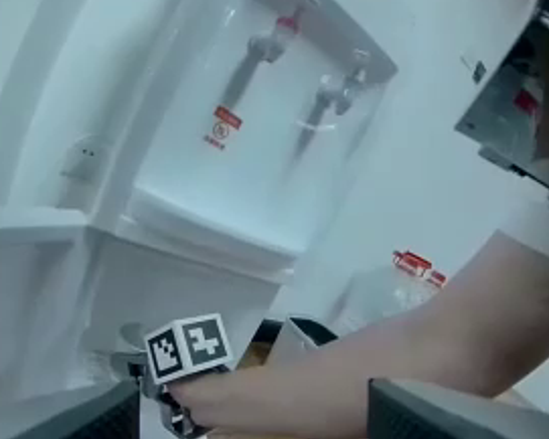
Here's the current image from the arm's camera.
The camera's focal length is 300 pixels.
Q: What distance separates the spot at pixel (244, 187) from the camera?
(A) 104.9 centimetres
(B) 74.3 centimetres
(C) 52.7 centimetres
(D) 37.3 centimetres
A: D
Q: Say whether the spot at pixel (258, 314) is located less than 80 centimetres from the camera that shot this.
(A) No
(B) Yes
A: B
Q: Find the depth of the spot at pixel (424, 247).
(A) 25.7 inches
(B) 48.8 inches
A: B
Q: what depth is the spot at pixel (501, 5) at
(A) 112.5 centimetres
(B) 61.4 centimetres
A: A
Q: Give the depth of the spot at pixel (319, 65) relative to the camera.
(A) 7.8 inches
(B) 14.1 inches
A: B
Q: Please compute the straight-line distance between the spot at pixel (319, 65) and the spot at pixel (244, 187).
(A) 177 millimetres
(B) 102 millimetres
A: A
